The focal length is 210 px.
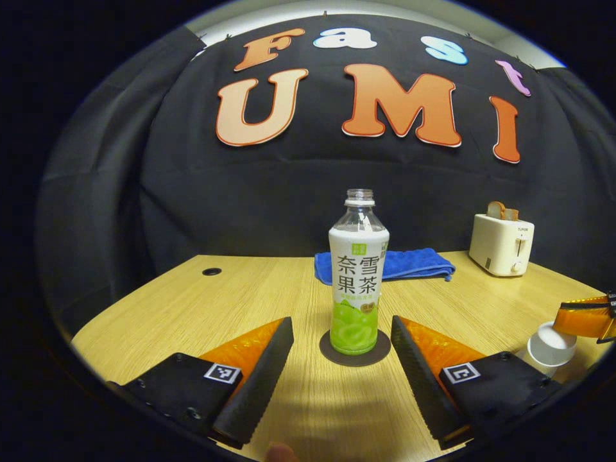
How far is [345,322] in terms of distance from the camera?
142 millimetres

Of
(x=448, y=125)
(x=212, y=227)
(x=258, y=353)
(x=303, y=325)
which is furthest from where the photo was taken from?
(x=212, y=227)

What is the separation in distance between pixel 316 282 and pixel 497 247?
32.1cm

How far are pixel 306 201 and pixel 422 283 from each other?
275mm

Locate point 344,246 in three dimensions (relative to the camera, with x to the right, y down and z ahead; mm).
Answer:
(23, 11, 125)

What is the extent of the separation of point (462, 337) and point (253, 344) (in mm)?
196

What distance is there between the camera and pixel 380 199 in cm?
37.9

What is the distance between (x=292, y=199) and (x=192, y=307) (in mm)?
288

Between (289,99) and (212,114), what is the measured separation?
0.19m

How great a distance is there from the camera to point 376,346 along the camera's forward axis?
0.15m

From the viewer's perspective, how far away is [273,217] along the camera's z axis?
422mm

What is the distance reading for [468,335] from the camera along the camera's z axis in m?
0.14

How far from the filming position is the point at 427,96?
0.29 metres

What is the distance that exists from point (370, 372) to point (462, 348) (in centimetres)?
9.3

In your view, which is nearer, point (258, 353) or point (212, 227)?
point (258, 353)

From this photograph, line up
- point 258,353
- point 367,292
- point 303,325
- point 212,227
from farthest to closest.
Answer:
point 212,227, point 303,325, point 367,292, point 258,353

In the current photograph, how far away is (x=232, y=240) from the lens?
450 mm

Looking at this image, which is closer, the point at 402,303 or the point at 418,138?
the point at 402,303

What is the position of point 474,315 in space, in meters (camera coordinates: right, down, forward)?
(0.194, 0.117, 0.165)

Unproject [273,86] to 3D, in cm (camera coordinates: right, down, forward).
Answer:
(-9.3, -36.0, 34.4)

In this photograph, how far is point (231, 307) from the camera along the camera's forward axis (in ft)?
0.83

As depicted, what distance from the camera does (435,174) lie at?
349mm

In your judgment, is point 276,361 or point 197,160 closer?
point 276,361
